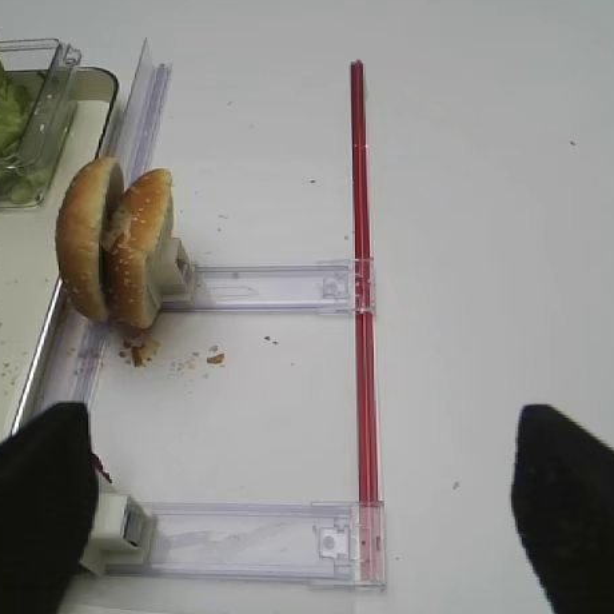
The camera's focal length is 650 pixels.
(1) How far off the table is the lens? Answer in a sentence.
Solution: It's 34.0 cm up.
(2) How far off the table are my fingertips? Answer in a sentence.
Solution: The drop is 22.5 cm.
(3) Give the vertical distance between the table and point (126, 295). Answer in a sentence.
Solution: It's 5.8 cm up.
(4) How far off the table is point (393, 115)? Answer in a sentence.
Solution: It's 0.0 cm up.
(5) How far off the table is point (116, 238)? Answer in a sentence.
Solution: Its height is 8.1 cm.
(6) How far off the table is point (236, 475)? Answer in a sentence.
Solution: Its height is 0.0 cm.
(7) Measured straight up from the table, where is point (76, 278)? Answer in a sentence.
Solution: Its height is 7.9 cm.
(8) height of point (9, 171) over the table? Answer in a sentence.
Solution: Its height is 3.1 cm.
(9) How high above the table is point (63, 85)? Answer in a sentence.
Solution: It's 3.4 cm up.
